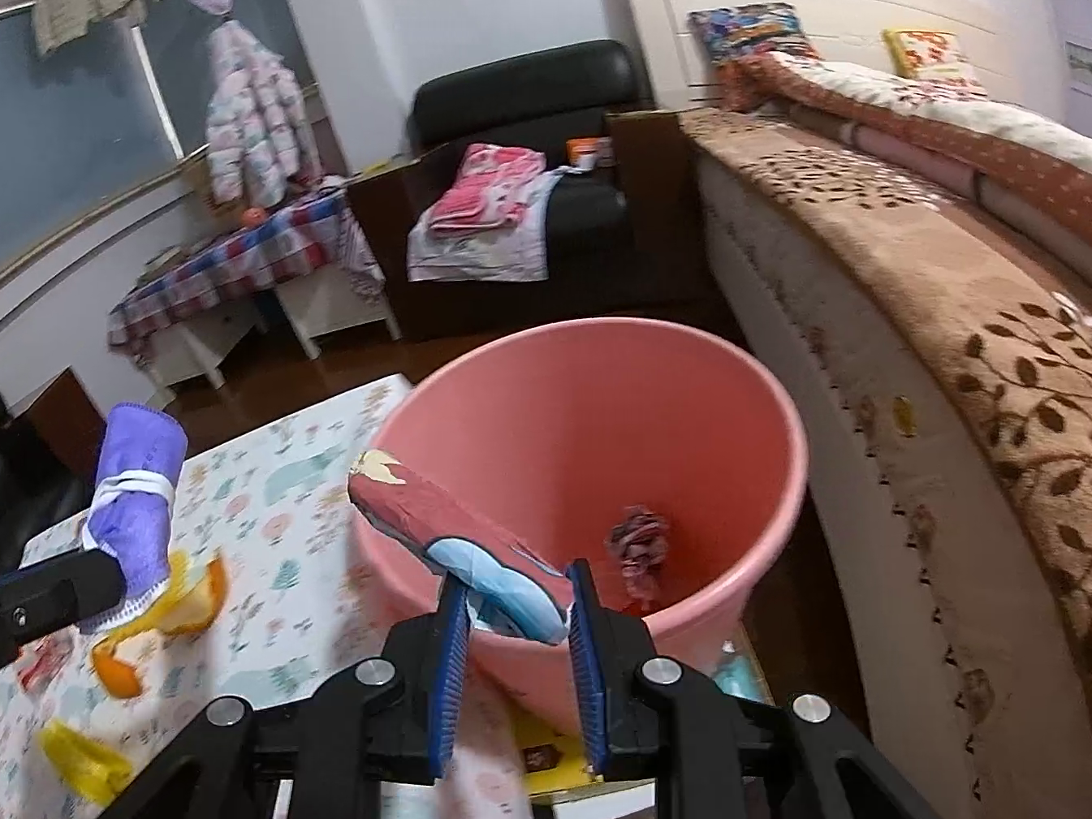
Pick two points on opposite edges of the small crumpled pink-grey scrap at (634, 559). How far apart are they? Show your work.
Actual size ≈ 4.1 cm
Endpoints: (611, 556), (664, 563)
Apparent size = √((664 − 611)² + (563 − 556)²) = 53 px
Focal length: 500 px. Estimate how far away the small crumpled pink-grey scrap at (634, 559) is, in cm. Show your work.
Distance = focal length × actual size / apparent size = 500 × 4.1 / 53 = 38.7 cm
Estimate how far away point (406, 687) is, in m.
0.078
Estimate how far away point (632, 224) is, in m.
1.159
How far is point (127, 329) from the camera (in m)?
1.583
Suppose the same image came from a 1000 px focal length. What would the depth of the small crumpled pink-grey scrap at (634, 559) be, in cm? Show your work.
Distance = focal length × actual size / apparent size = 1000 × 4.1 / 53 = 77.4 cm
